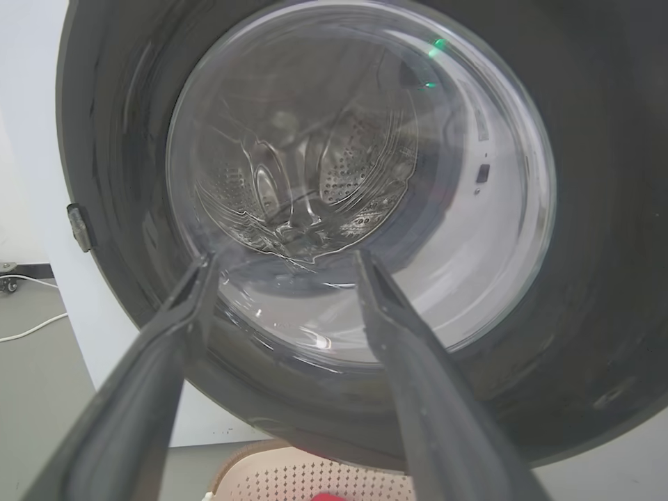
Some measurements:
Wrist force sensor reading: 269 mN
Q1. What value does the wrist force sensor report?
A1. 269 mN

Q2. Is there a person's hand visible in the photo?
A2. No, there is no person's hand in view.

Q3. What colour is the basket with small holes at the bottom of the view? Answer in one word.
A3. Pink

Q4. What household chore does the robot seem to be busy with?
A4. Doing laundry

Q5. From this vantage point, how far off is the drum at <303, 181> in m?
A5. 0.414

